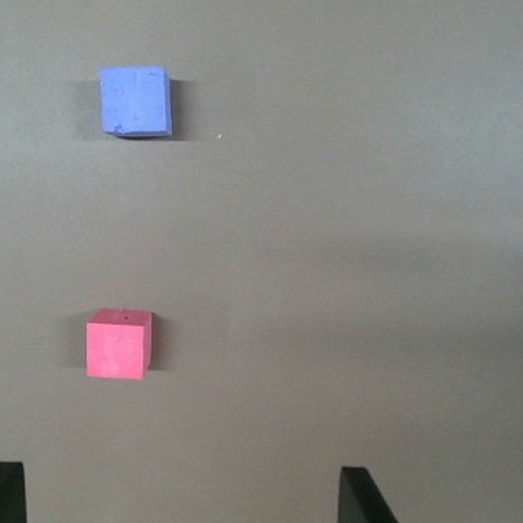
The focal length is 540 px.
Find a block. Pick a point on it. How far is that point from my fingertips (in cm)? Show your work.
Where the fingertips would meet: at (182, 496), depth ~ 16.4 cm
Block: at (136, 106), depth ~ 50.7 cm
Forward = object depth - fingertip depth = 50.7 - 16.4 = 34.3 cm
Right of the fingertips ~ -6.5 cm
Down from the fingertips ~ -24.2 cm
Straight-line distance = sqrt(forward**2 + right**2 + down**2) = sqrt(34.3**2 + (-6.5)**2 + (-24.2)**2) = 42.5 cm
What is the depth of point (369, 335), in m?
0.608
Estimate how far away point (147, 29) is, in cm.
54.3
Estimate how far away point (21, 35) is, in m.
0.546
